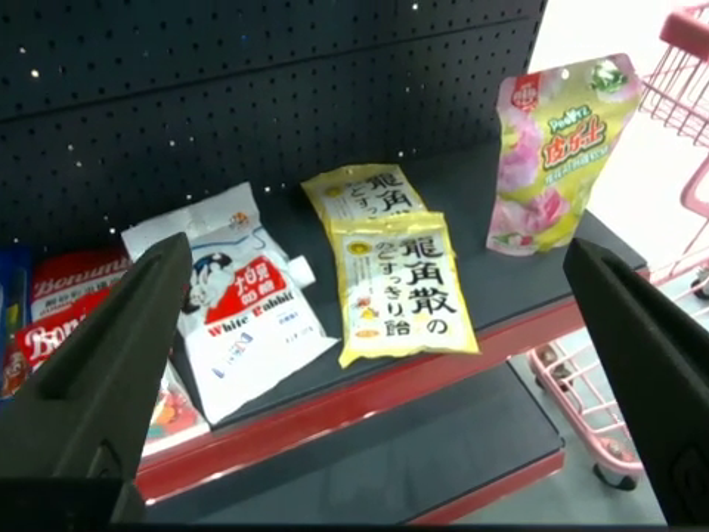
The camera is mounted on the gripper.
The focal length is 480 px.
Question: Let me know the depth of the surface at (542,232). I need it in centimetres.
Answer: It's about 53.8 cm away.

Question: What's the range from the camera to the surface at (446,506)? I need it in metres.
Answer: Maybe 0.753 m.

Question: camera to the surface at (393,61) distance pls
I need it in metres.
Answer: The surface at (393,61) sits about 0.574 m away.

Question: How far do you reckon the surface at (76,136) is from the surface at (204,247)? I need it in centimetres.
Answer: About 17.1 cm.

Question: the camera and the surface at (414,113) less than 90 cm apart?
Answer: Yes.

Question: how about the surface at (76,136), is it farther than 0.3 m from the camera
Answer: Yes.

